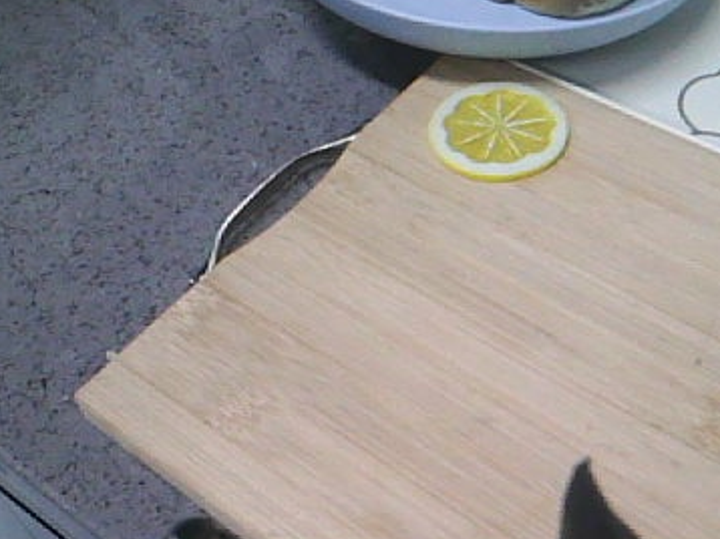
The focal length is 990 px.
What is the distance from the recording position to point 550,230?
15.27 inches

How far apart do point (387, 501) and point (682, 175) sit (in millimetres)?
185

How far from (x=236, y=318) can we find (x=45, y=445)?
83mm

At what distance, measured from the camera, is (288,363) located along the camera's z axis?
356 millimetres

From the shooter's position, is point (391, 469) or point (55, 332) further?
point (55, 332)

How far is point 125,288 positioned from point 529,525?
0.19m

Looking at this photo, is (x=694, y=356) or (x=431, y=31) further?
(x=431, y=31)

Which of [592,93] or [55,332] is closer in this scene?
[55,332]

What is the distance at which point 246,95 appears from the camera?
0.47 meters

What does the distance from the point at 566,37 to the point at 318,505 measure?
0.758ft

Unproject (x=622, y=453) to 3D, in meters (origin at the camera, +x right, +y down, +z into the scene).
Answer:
(0.087, 0.061, 0.324)

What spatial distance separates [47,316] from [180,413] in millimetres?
87

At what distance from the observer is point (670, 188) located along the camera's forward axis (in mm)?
398

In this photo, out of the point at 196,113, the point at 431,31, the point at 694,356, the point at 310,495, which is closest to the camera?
the point at 310,495

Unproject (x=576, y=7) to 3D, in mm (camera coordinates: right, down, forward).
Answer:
(99, -119, 458)

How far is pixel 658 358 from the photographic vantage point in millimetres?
347

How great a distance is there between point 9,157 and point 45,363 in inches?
4.74

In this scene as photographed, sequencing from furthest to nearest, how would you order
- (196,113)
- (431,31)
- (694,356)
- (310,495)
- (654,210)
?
1. (196,113)
2. (431,31)
3. (654,210)
4. (694,356)
5. (310,495)

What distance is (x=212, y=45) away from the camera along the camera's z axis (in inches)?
19.74

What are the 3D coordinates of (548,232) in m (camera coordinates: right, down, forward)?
(0.074, -0.015, 0.388)

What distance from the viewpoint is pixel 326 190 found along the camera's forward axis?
16.13 inches

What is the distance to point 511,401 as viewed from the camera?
34.0cm

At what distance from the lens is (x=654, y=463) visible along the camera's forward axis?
32.1 cm
